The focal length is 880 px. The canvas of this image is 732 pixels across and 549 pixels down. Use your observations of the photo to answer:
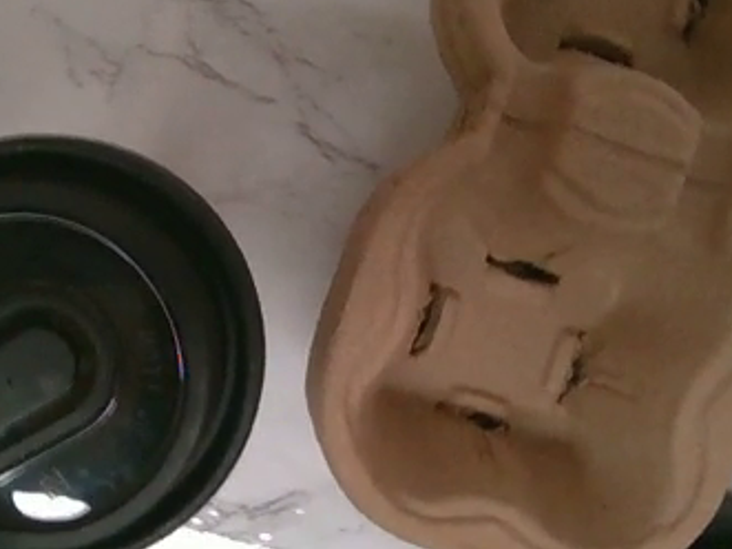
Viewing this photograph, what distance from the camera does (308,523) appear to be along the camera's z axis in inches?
11.39

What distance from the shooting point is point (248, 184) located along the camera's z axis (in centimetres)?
28.0

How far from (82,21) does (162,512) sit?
0.17 metres

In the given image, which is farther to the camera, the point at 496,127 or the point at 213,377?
the point at 496,127

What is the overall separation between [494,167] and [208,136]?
104mm

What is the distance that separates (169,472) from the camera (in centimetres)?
16.4

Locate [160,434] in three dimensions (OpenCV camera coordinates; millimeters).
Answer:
(-39, 31, 163)

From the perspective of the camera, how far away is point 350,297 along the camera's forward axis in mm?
206

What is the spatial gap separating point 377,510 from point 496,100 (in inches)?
3.99

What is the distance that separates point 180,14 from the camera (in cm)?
27.4

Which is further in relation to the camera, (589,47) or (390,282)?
(589,47)

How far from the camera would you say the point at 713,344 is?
22.7cm

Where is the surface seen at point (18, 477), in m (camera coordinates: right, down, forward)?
(-0.065, 0.038, 0.157)

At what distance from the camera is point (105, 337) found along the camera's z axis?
0.510 ft

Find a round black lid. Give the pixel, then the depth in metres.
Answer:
(43,350), 0.154 metres

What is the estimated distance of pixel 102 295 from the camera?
15.7 cm

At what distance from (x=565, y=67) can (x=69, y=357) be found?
13.3 centimetres

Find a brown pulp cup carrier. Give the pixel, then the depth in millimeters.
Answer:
(589, 195), 214 millimeters

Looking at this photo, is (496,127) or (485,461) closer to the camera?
(496,127)
